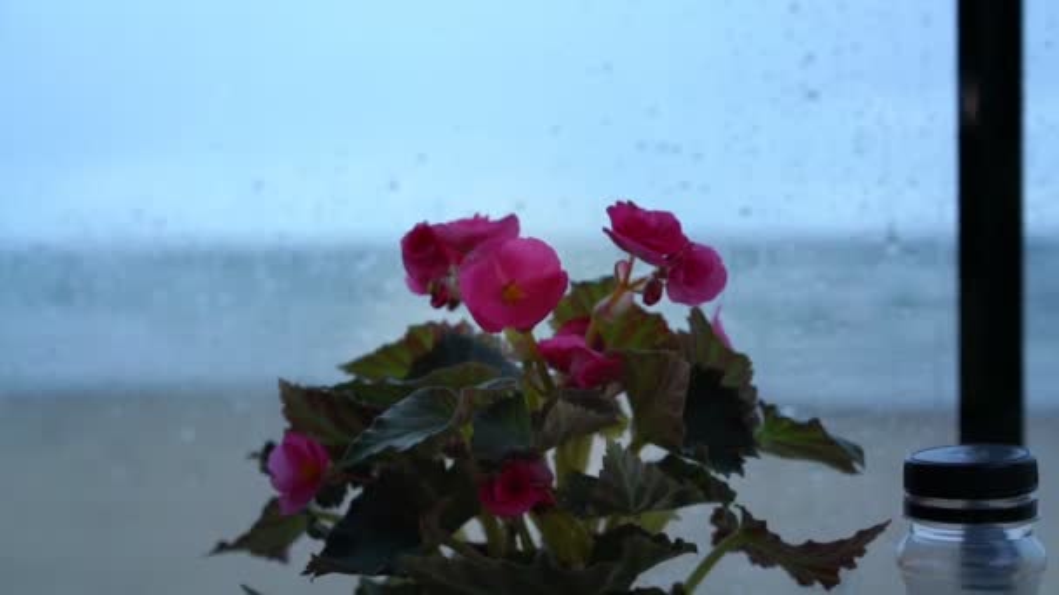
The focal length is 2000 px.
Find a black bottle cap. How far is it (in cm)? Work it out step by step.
Location: (971, 484)
Opposite edges: (904, 484), (1037, 482)
Size in the image = √((1037 - 904)² + (484 - 482)²) = 133 px
Actual size ≈ 3.9 cm
Distance = focal length × actual size / size in the image = 2000 × 3.9 / 133 = 58.6 cm
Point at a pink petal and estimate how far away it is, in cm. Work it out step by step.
Location: (511, 274)
Opposite edges: (464, 296), (563, 270)
Size in the image = √((563 - 464)² + (296 - 270)²) = 102 px
Actual size ≈ 3.1 cm
Distance = focal length × actual size / size in the image = 2000 × 3.1 / 102 = 60.8 cm
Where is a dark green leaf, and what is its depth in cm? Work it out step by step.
Location: (429, 354)
Opposite edges: (342, 366), (499, 345)
Size in the image = √((499 - 342)² + (366 - 345)²) = 158 px
Actual size ≈ 5.3 cm
Distance = focal length × actual size / size in the image = 2000 × 5.3 / 158 = 67.1 cm
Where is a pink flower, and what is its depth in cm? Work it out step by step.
Location: (448, 253)
Opposite edges: (406, 282), (512, 214)
Size in the image = √((512 - 406)² + (282 - 214)²) = 126 px
Actual size ≈ 3.9 cm
Distance = focal length × actual size / size in the image = 2000 × 3.9 / 126 = 61.9 cm
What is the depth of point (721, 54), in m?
0.884
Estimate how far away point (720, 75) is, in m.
0.885
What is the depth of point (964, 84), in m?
0.873
